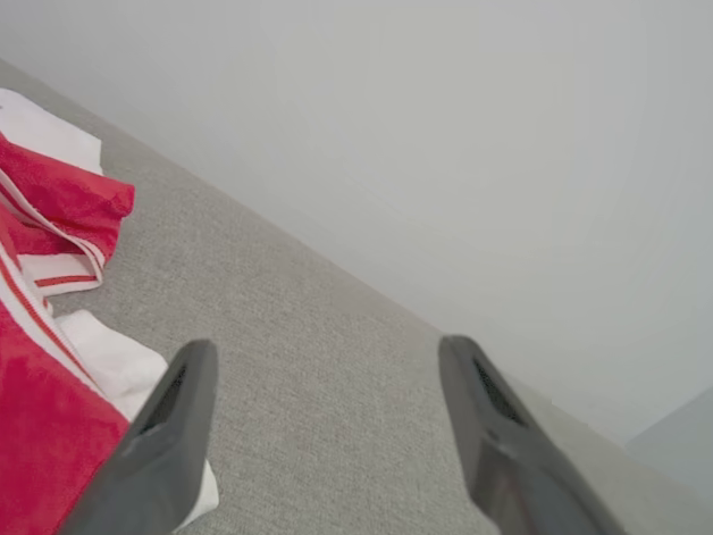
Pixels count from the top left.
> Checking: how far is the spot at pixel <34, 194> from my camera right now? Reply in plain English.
Roughly 9.7 inches.
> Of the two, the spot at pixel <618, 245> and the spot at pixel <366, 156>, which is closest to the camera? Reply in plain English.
the spot at pixel <366, 156>
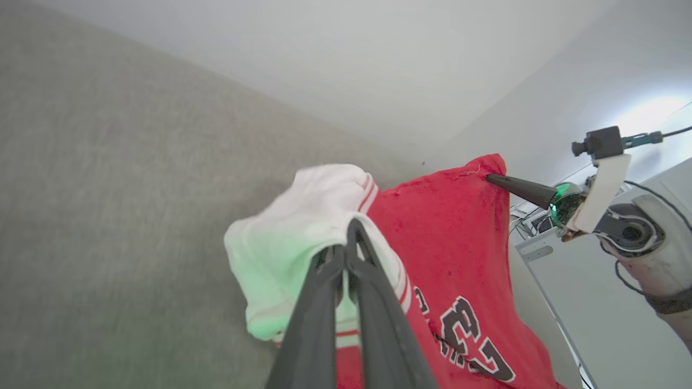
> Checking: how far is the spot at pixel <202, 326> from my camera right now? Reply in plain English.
Roughly 6.2 inches.
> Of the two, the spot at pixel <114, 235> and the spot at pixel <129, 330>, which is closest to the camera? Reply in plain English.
the spot at pixel <129, 330>
